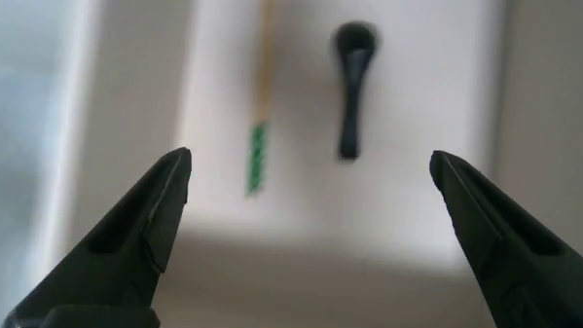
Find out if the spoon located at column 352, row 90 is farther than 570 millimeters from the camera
No.
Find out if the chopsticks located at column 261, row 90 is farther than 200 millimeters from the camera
Yes.
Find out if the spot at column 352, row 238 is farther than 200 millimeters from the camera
Yes.
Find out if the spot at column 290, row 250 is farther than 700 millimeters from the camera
No.
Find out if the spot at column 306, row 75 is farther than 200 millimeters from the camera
Yes.
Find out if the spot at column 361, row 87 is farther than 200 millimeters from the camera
Yes.
